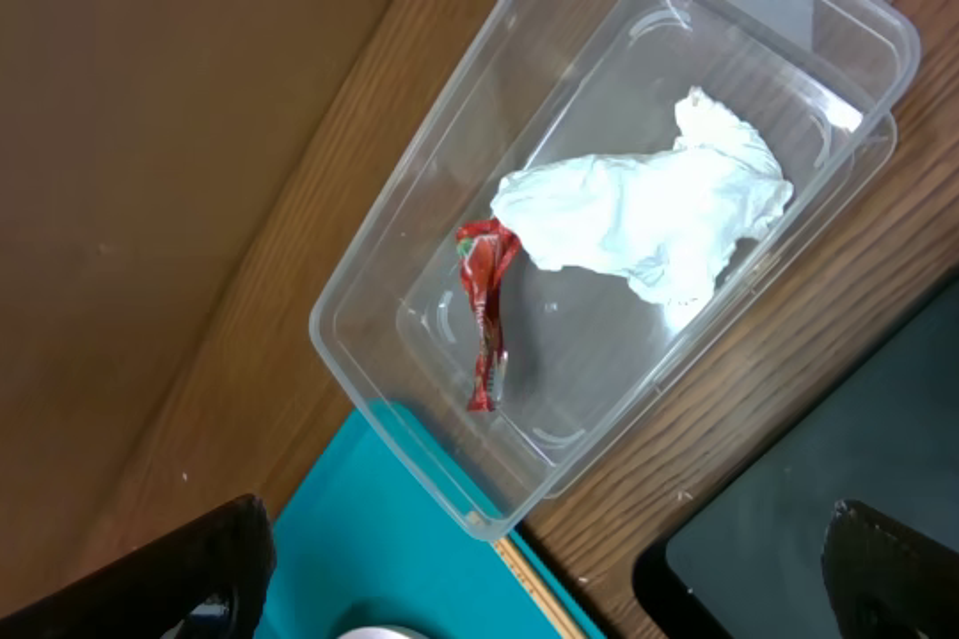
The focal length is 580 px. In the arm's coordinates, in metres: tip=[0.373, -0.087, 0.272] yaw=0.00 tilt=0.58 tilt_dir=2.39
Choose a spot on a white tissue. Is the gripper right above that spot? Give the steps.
White tissue: pixel (643, 219)
Going straight down, the gripper lands at: (746, 357)
Offset right in the image ≈ -0.055 m
Offset up in the image ≈ 0.081 m
Image right, in the arm's axes = (cos(yaw), sin(yaw)) = (cos(0.00), sin(0.00)) = (1.000, 0.000)
Image up, in the arm's axes = (-sin(yaw), cos(yaw)) = (0.000, 1.000)
Move = offset right * image right + offset up * image up = -0.055 * (1.000, 0.000) + 0.081 * (0.000, 1.000) = (-0.055, 0.081) m
Goal = tip + move = (0.373, -0.087) + (-0.055, 0.081) = (0.318, -0.006) m
Distance to move = sqrt((-0.055)^2 + 0.081^2) = 0.098 m
Lined up (within 0.02 m)? 0.098 >= 0.02, so no
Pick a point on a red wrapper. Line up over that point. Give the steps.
Red wrapper: pixel (485, 240)
Going straight down, the gripper lands at: (746, 357)
Offset right in the image ≈ -0.171 m
Offset up in the image ≈ 0.073 m
Image right, in the arm's axes = (cos(yaw), sin(yaw)) = (cos(0.00), sin(0.00)) = (1.000, 0.000)
Image up, in the arm's axes = (-sin(yaw), cos(yaw)) = (0.000, 1.000)
Move = offset right * image right + offset up * image up = -0.171 * (1.000, 0.000) + 0.073 * (0.000, 1.000) = (-0.171, 0.073) m
Goal = tip + move = (0.373, -0.087) + (-0.171, 0.073) = (0.202, -0.014) m
Distance to move = sqrt((-0.171)^2 + 0.073^2) = 0.186 m
Already lined up (within 0.02 m)? 0.186 >= 0.02, so no
